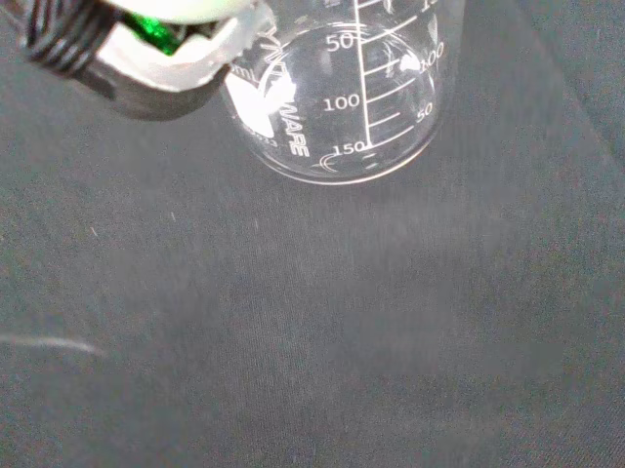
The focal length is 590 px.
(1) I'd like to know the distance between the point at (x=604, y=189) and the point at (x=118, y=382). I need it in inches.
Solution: 7.5 inches
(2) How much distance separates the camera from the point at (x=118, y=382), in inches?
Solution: 6.9 inches
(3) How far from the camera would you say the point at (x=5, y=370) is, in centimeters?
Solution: 17.6 centimeters
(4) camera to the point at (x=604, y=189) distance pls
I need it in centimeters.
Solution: 23.5 centimeters
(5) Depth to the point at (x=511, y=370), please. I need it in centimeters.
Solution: 18.7 centimeters
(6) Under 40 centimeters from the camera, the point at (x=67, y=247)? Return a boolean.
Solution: True
